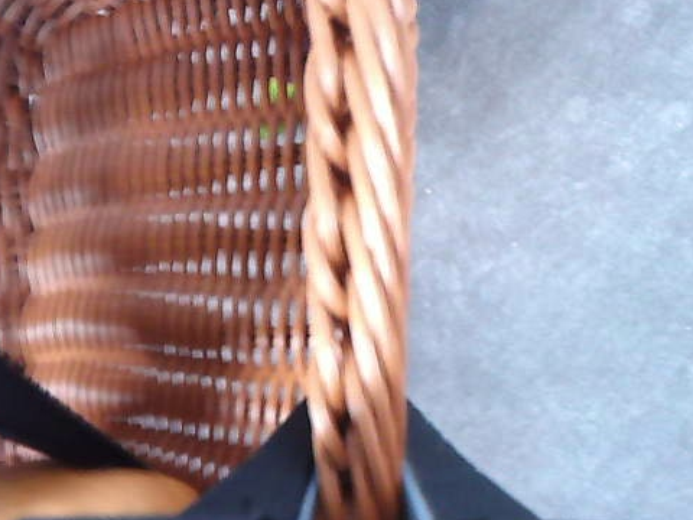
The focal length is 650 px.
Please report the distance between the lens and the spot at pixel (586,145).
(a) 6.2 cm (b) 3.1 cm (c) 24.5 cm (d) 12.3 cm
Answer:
c
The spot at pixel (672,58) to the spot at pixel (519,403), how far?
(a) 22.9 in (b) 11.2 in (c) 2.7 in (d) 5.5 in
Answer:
d
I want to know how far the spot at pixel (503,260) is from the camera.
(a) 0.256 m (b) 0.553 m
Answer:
a
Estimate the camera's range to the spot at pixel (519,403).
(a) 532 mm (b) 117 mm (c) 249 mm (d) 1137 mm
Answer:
c
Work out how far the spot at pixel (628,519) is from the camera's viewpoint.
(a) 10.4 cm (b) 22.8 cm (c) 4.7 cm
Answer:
b
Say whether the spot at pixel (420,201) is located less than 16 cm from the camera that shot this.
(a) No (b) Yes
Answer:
a
